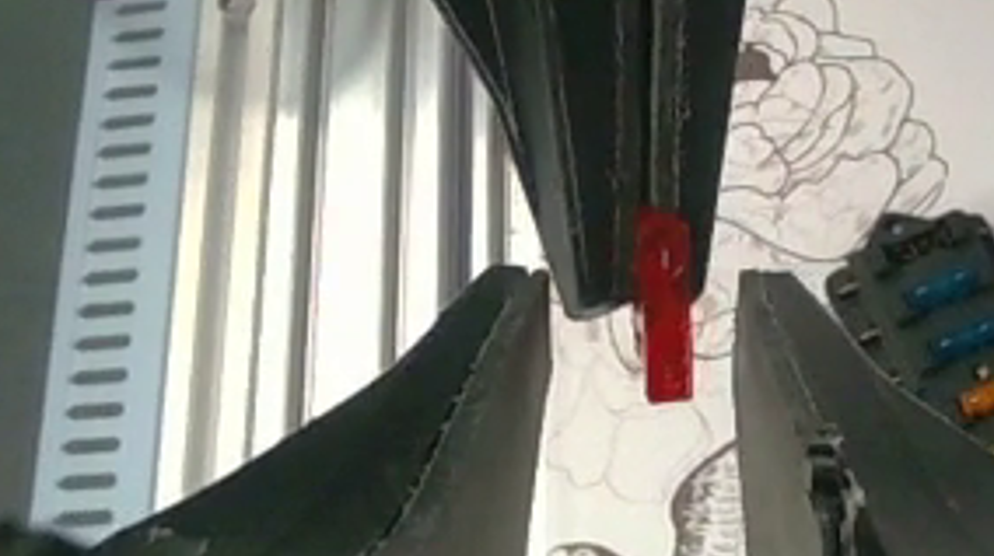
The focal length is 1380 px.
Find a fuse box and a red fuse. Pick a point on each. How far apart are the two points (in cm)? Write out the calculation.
Fuse box: pixel (971, 351), depth ≈ 37.9 cm
Red fuse: pixel (656, 291), depth ≈ 14.6 cm
Offset across the image ≈ 9.7 cm
Depth offset = 37.9 - 14.6 = 23.3 cm
Straight-line distance = √(offset across the image² + depth offset²) = √(9.7² + 23.3²) = 25.2 cm
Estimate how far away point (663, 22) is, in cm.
14.2
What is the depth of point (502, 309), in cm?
12.5
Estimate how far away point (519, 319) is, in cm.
12.5
